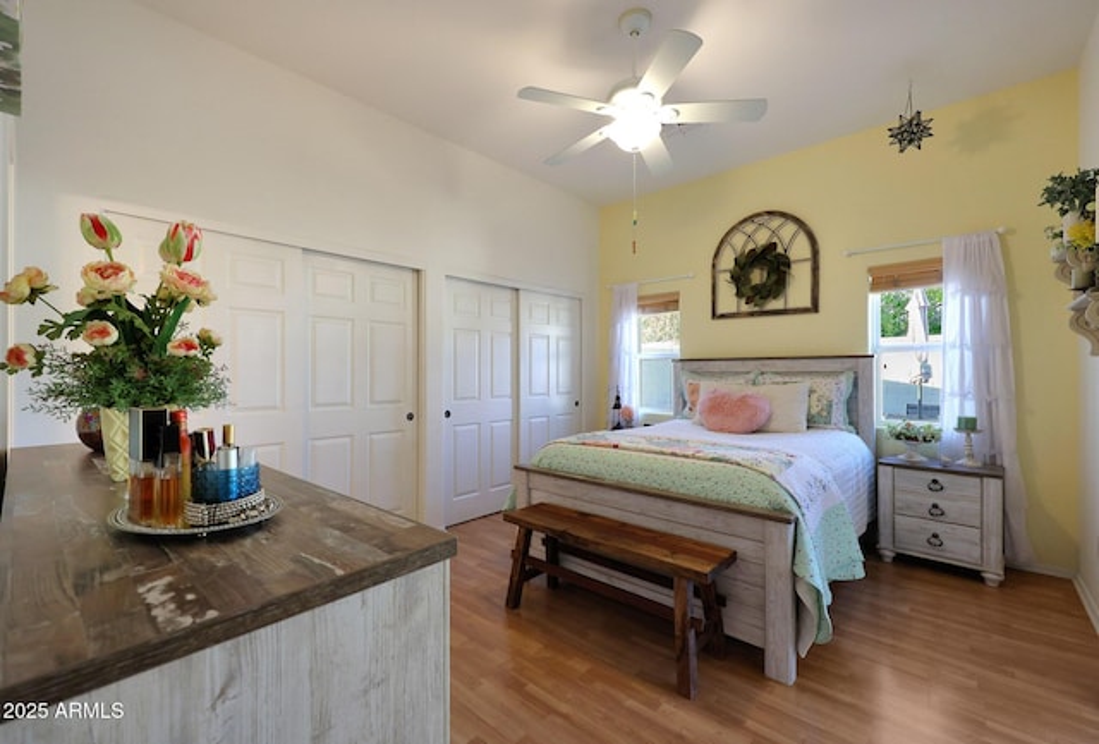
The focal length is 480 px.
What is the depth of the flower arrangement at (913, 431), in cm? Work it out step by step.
Endpoints: (886, 428), (941, 434)
Actual span ≈ 34.3 cm
Span in the image = √((941 − 886)² + (434 − 428)²) = 55 px
Depth = focal length × actual span / span in the image = 480 × 34.3 / 55 = 299.3 cm
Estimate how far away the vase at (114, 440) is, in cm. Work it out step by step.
Endpoints: (114, 408), (115, 482)
Actual span ≈ 18.7 cm
Span in the image = √((115 − 114)² + (482 − 408)²) = 74 px
Depth = focal length × actual span / span in the image = 480 × 18.7 / 74 = 121.3 cm
